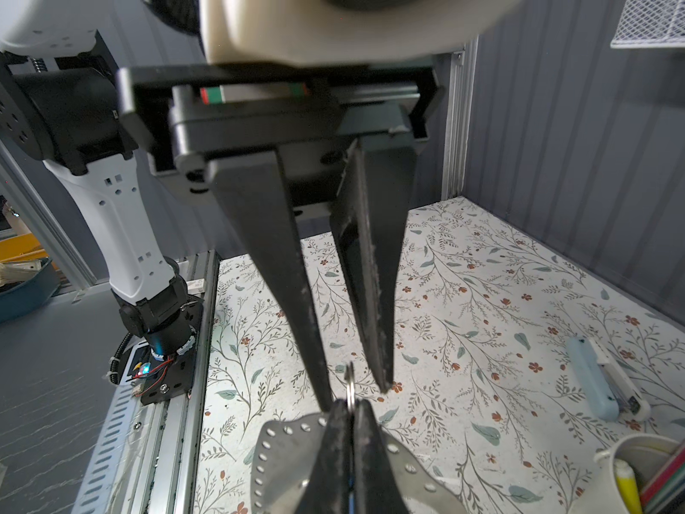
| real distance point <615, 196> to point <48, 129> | 77.8 cm. |
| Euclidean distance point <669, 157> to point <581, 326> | 26.8 cm. |
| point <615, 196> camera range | 49.0 cm. |
